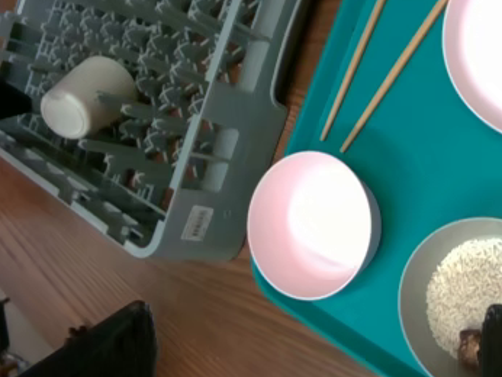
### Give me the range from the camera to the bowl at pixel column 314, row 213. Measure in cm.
42.7 cm

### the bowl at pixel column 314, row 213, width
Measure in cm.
11.7 cm

